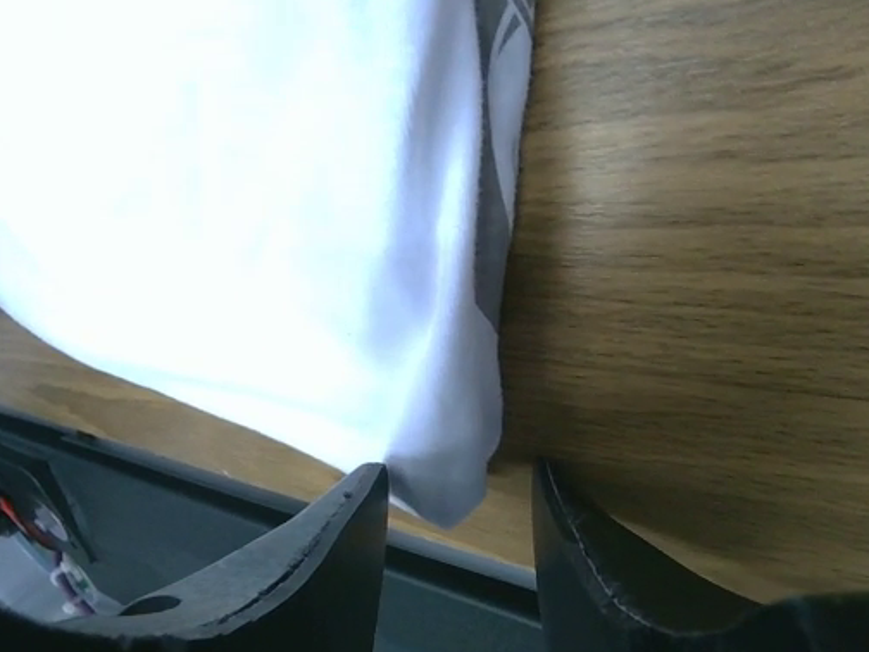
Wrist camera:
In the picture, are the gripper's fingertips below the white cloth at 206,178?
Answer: Yes.
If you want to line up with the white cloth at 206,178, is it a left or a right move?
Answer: The white cloth at 206,178? left.
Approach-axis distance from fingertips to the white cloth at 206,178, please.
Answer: 0.038 m or so.
